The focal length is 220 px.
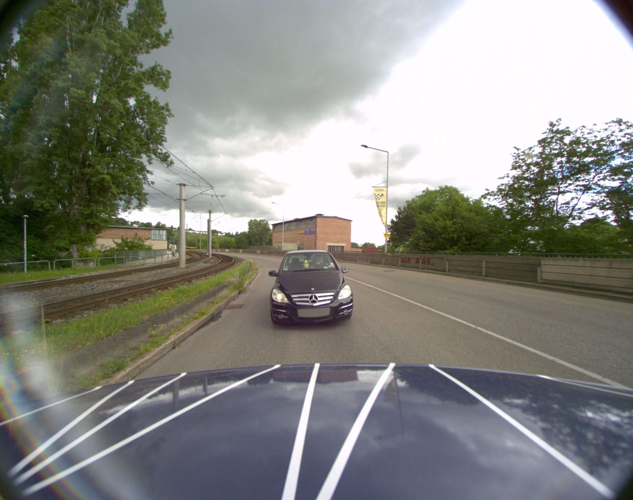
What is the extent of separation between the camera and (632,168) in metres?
11.7

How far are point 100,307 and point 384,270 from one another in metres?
14.3

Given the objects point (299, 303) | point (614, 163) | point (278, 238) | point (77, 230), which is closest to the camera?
point (299, 303)

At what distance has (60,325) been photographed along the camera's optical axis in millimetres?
4995

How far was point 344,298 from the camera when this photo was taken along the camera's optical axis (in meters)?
4.66

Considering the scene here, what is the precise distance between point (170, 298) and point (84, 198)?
18.6 meters

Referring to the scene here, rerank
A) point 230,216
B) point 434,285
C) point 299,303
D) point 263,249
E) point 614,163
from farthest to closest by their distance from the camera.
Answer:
point 263,249
point 230,216
point 614,163
point 434,285
point 299,303

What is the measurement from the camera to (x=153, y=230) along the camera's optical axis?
4763cm

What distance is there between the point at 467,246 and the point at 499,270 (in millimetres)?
13020

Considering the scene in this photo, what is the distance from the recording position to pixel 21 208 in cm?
1679

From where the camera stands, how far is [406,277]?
39.2 ft

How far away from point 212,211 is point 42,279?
72.0 feet

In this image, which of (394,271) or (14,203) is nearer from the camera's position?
(394,271)

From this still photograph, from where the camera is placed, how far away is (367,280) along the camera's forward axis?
1163 cm

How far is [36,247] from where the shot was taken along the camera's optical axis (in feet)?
54.7

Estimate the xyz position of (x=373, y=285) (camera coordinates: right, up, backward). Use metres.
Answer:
(2.47, -1.48, -9.88)

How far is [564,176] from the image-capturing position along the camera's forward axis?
473 inches

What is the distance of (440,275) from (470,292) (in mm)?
3866

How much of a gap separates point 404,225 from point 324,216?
2423 centimetres

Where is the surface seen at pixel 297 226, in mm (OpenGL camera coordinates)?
(-5180, 6579, -56984)

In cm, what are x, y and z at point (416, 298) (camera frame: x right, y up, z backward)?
(318, -149, -721)

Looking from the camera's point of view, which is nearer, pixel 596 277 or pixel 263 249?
pixel 596 277

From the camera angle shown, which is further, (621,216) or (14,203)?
(14,203)
